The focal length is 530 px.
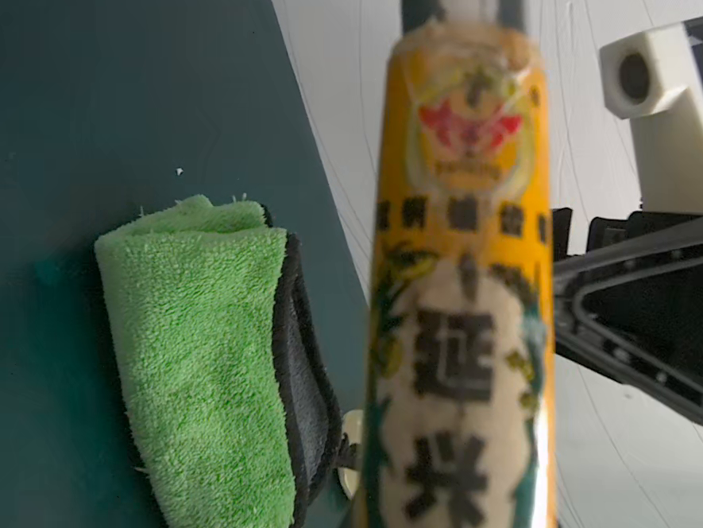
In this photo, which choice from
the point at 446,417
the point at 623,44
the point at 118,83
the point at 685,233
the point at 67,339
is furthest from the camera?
the point at 118,83

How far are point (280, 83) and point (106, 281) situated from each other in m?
0.33

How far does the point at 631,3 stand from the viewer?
0.52 meters

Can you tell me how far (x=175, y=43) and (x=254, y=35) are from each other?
0.496 ft

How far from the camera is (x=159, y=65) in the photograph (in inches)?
13.25

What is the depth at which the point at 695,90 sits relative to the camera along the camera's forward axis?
0.602 ft

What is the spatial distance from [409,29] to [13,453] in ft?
0.66

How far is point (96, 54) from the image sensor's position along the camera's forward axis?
0.28 metres

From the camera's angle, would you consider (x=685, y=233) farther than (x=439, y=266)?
Yes

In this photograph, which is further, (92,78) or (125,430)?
(92,78)

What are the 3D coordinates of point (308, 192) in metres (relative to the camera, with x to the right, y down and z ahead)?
(-0.037, -0.067, 0.532)

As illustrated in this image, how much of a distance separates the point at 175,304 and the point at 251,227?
48mm

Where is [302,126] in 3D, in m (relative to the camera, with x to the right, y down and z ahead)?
(-0.046, -0.134, 0.558)

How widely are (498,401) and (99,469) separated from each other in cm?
22.2

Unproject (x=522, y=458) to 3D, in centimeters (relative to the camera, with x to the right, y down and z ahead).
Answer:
(1.7, 1.8, 5.3)

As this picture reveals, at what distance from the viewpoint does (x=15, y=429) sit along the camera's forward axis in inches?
8.09

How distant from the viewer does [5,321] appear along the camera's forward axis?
0.690 ft

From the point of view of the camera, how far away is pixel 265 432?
0.25 meters

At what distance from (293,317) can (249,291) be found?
0.04m

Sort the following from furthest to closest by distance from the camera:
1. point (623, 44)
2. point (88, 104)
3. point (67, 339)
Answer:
point (88, 104)
point (67, 339)
point (623, 44)

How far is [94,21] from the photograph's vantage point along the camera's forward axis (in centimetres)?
28.8

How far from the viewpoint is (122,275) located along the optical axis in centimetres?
23.6

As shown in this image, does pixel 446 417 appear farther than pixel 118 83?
No
